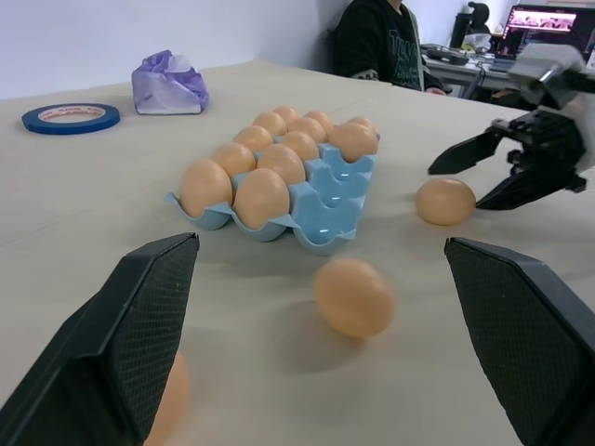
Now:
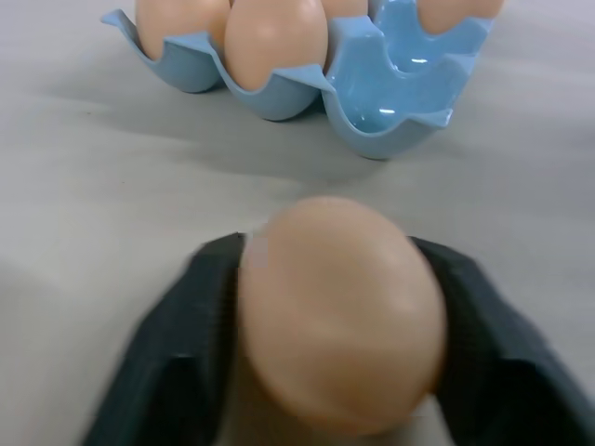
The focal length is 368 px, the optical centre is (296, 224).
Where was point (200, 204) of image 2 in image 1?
[253, 291]
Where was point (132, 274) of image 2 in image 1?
[244, 328]
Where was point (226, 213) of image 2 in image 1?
[269, 292]
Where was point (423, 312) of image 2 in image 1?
[380, 303]
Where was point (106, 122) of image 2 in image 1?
hidden
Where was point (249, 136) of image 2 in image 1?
[259, 249]
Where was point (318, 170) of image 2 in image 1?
[303, 261]
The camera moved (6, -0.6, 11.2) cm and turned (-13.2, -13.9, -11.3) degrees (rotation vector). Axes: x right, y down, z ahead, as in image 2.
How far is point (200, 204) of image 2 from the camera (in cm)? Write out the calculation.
In image 1: (253, 291)
Lens distortion: small
Without the rotation = (253, 291) rotated by (13.2, 13.9, 11.3) degrees = (339, 205)
Disparity in x = 339 - 200 = 139 px
Pixels from centre = 339 - 296 = 43 px
Depth = (focal length * move right - pixels from centre * move ahead) / disparity = (368 * 6 - 43 * 11.2) / 139 = (2208 - 481.6) / 139 = 1726.4 / 139 = 12.4 cm
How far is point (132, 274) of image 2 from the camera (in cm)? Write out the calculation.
In image 1: (244, 328)
Lens distortion: small
Without the rotation = (244, 328) rotated by (13.2, 13.9, 11.3) degrees = (323, 237)
Disparity in x = 323 - 132 = 191 px
Pixels from centre = 323 - 296 = 27 px
Depth = (focal length * move right - pixels from centre * move ahead) / disparity = (368 * 6 - 27 * 11.2) / 191 = (2208 - 302.4) / 191 = 1905.6 / 191 = 10.0 cm
